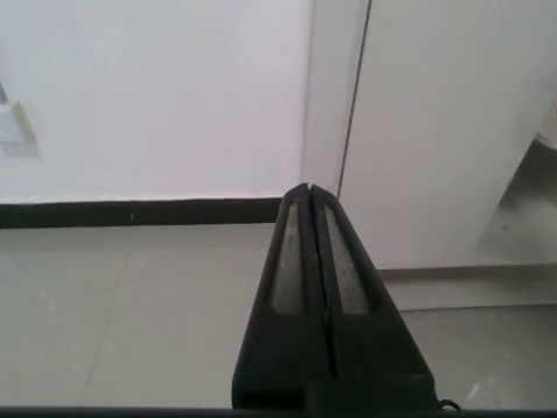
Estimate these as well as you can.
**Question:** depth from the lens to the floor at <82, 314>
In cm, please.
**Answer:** 76.2 cm.

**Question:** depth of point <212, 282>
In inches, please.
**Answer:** 32.7 in.

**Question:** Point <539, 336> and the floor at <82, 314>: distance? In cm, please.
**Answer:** 96.2 cm.

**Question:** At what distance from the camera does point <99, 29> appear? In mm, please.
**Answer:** 667 mm.

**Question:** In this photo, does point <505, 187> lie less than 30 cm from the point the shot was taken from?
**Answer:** No.

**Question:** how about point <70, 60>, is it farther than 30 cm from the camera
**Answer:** Yes.

